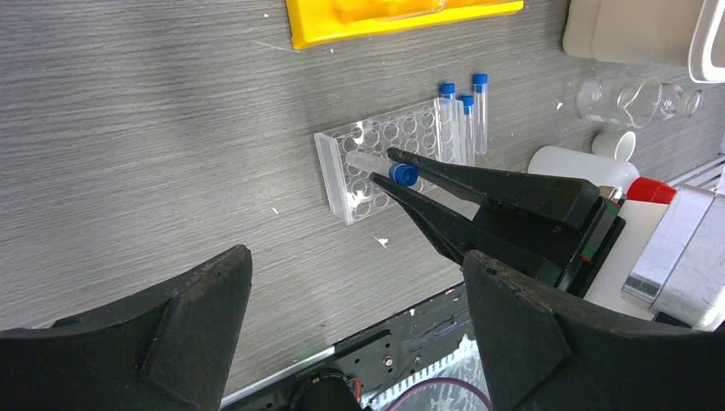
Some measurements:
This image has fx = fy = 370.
> If the left and right halves of the photo were swapped, would the part of the beige bin at (x=663, y=32) end up in the right half?
no
> Using clock directions with 12 straight ahead, is the beige bin at (x=663, y=32) nearer 3 o'clock or 9 o'clock for someone in front of the camera facing it?
9 o'clock
